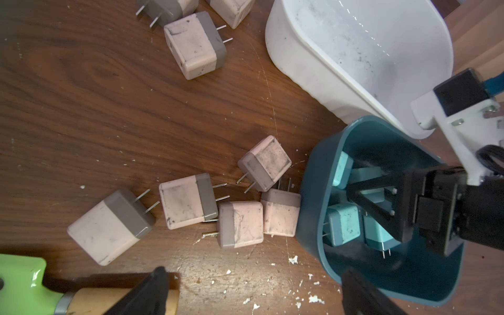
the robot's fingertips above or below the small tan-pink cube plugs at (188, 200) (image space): below
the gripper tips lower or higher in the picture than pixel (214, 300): higher
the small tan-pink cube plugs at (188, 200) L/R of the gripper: left
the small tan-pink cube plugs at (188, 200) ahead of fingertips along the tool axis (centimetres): 6.7
